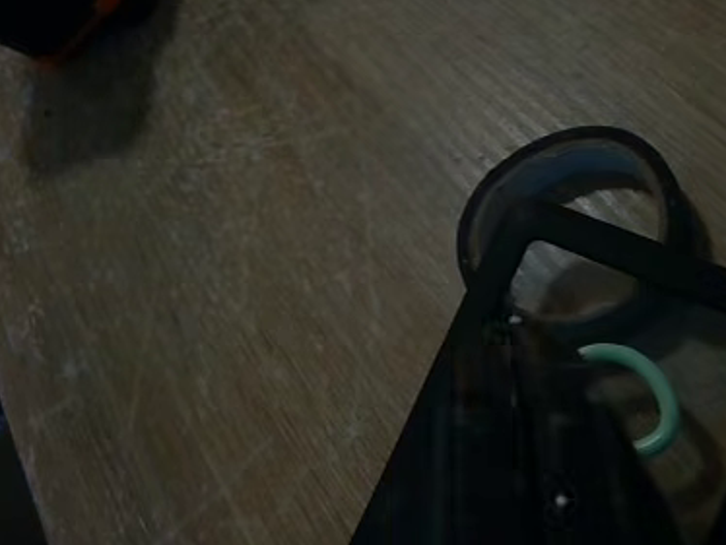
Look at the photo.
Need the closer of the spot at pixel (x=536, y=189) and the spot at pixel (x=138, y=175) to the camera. spot at pixel (x=536, y=189)
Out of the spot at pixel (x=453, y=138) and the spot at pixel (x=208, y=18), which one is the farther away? spot at pixel (x=208, y=18)
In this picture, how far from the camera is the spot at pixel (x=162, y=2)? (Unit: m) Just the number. 0.273
